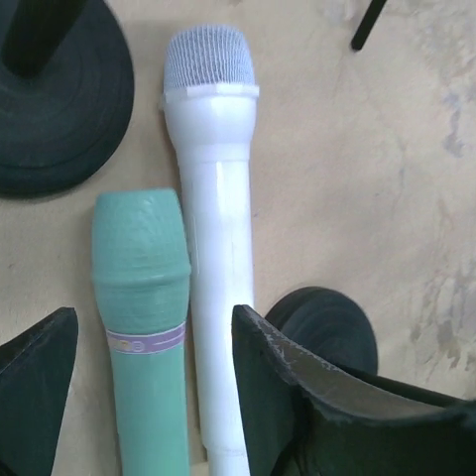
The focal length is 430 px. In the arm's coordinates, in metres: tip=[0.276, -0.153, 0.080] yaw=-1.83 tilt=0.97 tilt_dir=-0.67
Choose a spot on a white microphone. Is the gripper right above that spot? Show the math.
White microphone: pixel (210, 89)
Going straight down, the gripper lands at: (116, 303)
Error right in the picture: about 0.037 m
Error up in the picture: about 0.092 m
Picture right, in the arm's axes = (cos(yaw), sin(yaw)) = (cos(-1.83), sin(-1.83)) = (-0.256, -0.967)
Picture up, in the arm's axes = (-sin(yaw), cos(yaw)) = (0.967, -0.256)
Move = error right * picture right + error up * picture up = 0.037 * (-0.256, -0.967) + 0.092 * (0.967, -0.256) = (0.079, -0.059) m
Goal = tip + move = (0.276, -0.153) + (0.079, -0.059) = (0.355, -0.212) m
Length of the move = sqrt(0.079^2 + (-0.059)^2) = 0.099 m
Lined up (within 0.02 m)? 0.099 >= 0.02, so no
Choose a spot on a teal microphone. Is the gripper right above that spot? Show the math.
Teal microphone: pixel (141, 257)
Going straight down, the gripper lands at: (116, 303)
Error right in the picture: about 0.007 m
Error up in the picture: about 0.020 m
Picture right, in the arm's axes = (cos(yaw), sin(yaw)) = (cos(-1.83), sin(-1.83)) = (-0.256, -0.967)
Picture up, in the arm's axes = (-sin(yaw), cos(yaw)) = (0.967, -0.256)
Move = error right * picture right + error up * picture up = 0.007 * (-0.256, -0.967) + 0.020 * (0.967, -0.256) = (0.018, -0.012) m
Goal = tip + move = (0.276, -0.153) + (0.018, -0.012) = (0.294, -0.165) m
Length of the move = sqrt(0.018^2 + (-0.012)^2) = 0.022 m
Lined up (within 0.02 m)? 0.022 >= 0.02, so no
